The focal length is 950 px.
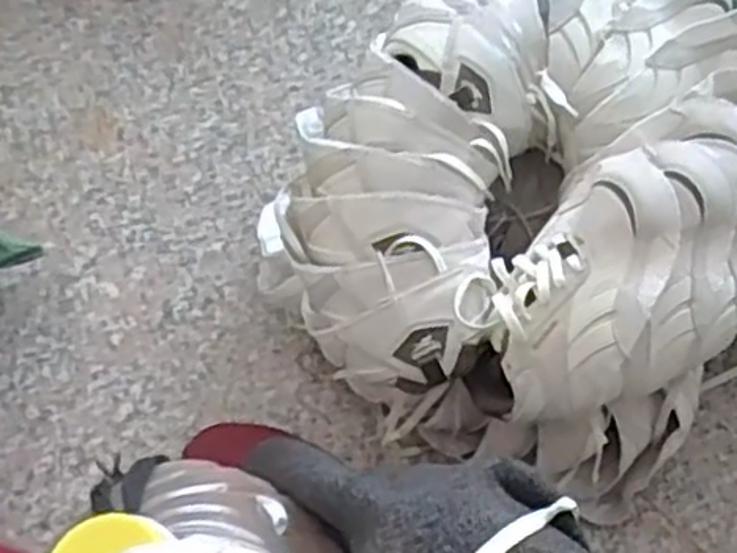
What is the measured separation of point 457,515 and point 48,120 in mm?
832

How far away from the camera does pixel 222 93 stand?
1.097 meters

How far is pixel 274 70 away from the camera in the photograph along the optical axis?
110.5 centimetres

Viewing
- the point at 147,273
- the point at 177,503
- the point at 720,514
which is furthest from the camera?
the point at 147,273

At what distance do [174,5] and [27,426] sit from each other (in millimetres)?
516

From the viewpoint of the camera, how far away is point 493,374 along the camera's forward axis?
0.689 metres

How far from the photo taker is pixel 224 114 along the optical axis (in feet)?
3.557

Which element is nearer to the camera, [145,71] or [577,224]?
[577,224]

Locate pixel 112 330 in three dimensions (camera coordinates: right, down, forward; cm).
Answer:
(-24.7, 5.3, 97.8)

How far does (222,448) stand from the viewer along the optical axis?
34.29 inches

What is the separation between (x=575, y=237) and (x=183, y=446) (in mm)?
438

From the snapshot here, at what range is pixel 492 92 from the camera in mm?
744

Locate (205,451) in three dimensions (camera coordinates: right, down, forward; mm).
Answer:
(-142, 156, 871)

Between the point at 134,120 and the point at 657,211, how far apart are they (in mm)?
650

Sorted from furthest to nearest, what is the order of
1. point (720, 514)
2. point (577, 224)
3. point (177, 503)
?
point (720, 514)
point (577, 224)
point (177, 503)

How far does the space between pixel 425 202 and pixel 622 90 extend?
18.6 centimetres

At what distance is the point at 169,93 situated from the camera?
110.3 centimetres

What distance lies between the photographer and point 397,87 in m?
0.734

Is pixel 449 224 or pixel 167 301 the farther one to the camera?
pixel 167 301

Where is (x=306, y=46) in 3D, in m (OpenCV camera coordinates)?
(-0.068, -0.262, 1.114)

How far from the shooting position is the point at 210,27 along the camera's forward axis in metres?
1.142

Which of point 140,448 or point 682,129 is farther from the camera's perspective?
point 140,448

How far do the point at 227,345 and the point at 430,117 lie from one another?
35.5cm
